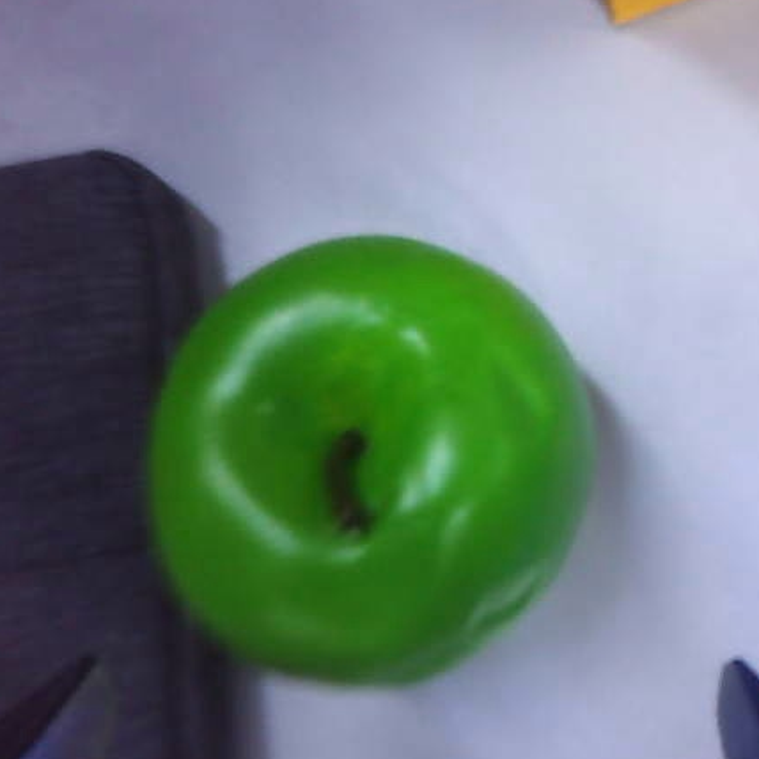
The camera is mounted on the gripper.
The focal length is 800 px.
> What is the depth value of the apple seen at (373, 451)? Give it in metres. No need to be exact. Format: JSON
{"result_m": 0.12}
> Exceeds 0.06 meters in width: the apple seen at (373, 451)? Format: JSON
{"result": true}
